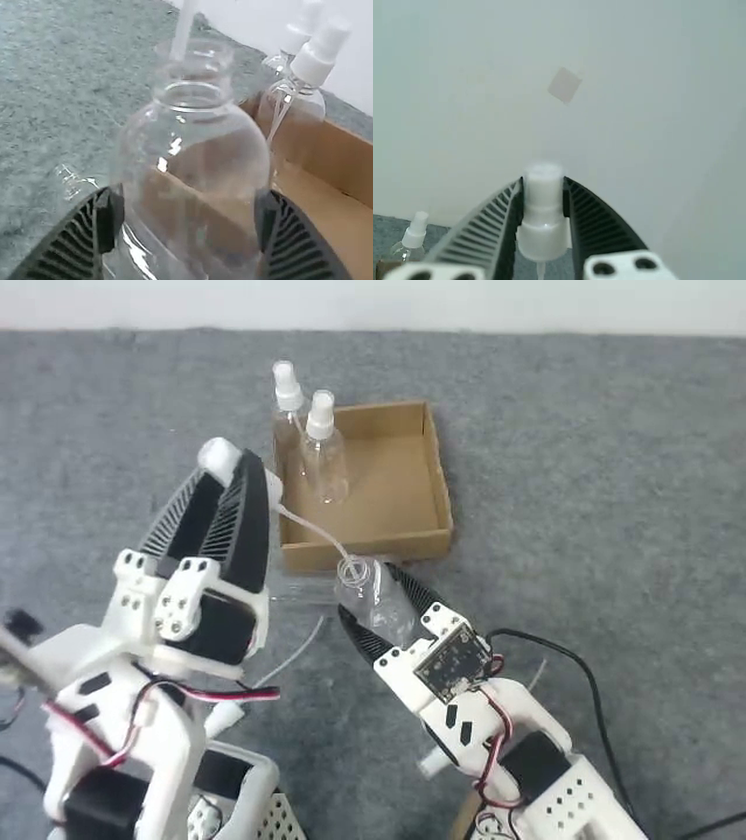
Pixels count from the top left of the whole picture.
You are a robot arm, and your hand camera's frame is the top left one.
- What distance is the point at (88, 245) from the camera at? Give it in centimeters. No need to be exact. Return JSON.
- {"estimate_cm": 11}
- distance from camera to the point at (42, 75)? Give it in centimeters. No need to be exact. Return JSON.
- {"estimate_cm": 45}
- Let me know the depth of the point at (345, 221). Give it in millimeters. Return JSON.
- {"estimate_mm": 363}
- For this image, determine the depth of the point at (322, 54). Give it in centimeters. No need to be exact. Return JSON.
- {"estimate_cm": 29}
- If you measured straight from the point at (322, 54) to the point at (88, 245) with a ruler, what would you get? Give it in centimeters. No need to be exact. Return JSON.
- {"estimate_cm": 23}
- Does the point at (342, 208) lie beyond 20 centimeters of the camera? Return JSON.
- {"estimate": true}
